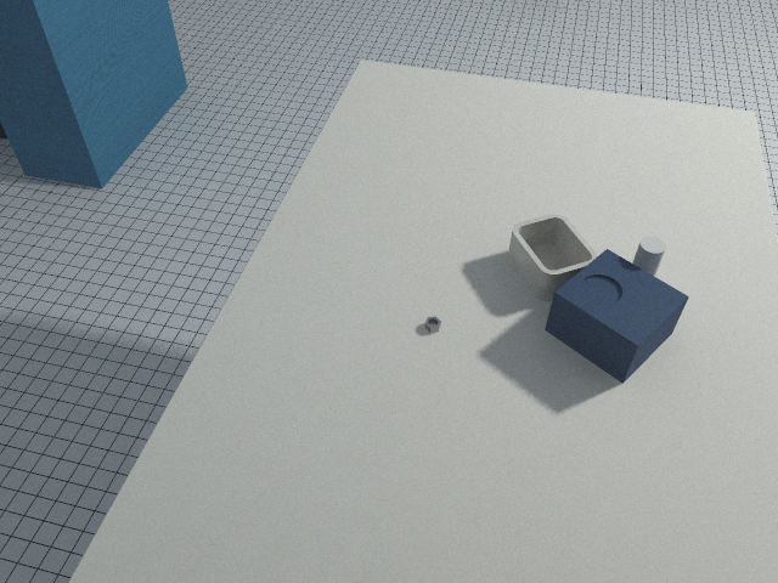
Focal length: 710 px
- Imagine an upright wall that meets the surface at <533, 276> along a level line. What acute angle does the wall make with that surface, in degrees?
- 0 deg
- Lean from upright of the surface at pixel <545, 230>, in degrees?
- 0 deg
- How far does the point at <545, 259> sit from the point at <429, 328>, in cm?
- 18.5 cm
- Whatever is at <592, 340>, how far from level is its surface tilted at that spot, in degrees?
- 90 deg
